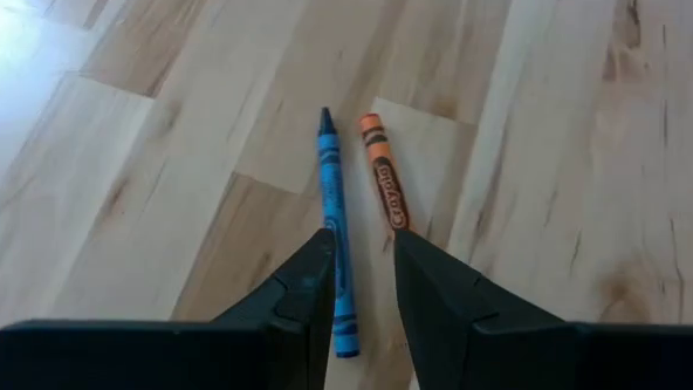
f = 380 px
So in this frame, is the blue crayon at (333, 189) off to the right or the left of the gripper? left
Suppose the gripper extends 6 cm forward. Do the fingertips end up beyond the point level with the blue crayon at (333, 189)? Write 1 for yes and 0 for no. 1
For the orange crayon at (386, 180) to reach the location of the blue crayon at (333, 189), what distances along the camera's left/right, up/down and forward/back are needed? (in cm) left by 2.0 cm, down by 0.3 cm, forward by 0.1 cm
